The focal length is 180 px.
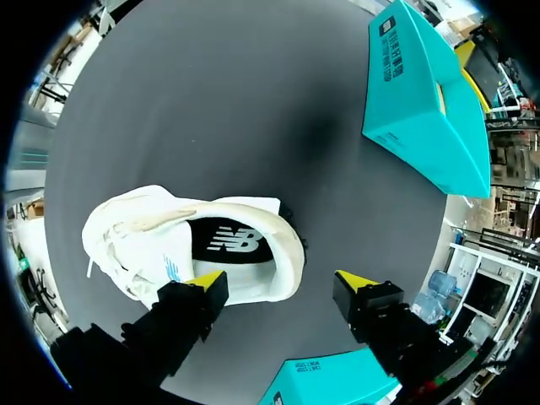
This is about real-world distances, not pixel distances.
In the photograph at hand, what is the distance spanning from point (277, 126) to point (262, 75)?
84 mm

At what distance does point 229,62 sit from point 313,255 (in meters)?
0.304

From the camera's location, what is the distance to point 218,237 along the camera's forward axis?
6.70 inches

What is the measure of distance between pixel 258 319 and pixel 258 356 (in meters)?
0.107

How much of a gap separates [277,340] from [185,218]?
26.4 cm

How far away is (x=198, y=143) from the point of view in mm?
190

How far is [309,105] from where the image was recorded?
0.698 feet

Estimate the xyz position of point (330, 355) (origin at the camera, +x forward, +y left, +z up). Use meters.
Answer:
(0.277, -0.106, -0.324)

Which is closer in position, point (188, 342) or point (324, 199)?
point (188, 342)

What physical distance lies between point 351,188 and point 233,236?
0.171 meters

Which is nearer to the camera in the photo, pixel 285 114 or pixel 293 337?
pixel 285 114

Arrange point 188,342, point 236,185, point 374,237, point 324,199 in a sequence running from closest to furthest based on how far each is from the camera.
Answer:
1. point 188,342
2. point 236,185
3. point 324,199
4. point 374,237

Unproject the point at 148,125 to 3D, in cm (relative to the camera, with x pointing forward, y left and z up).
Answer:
(17.0, 18.1, 11.2)

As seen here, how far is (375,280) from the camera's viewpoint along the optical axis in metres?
0.272

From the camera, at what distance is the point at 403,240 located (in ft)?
0.906

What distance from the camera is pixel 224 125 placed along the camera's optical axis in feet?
0.637

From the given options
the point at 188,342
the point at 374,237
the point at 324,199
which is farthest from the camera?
the point at 374,237

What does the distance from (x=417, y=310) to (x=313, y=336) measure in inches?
83.53

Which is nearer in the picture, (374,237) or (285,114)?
(285,114)

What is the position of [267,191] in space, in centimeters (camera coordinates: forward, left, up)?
(21.4, 1.8, 2.0)

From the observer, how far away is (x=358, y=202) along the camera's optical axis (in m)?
0.243

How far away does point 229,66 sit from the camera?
0.183 metres

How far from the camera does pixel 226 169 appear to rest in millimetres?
202
